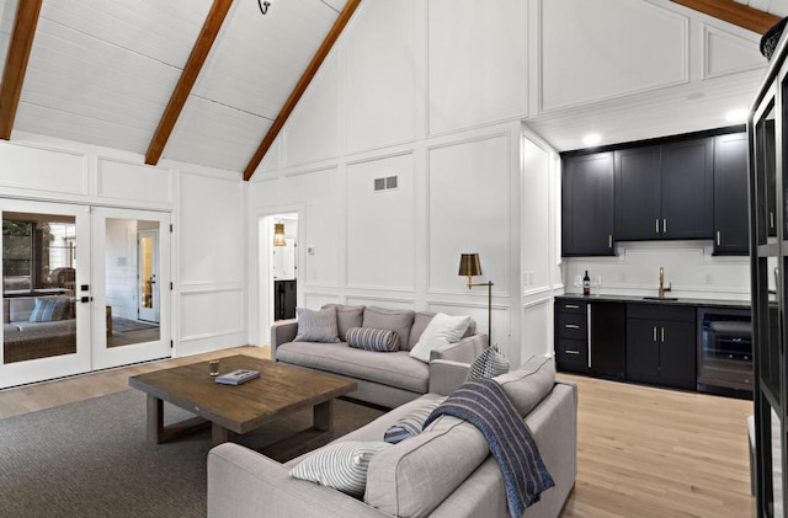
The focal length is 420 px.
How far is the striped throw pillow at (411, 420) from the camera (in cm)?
168.8
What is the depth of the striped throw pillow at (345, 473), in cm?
137.3
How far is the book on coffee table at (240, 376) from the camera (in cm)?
310.5
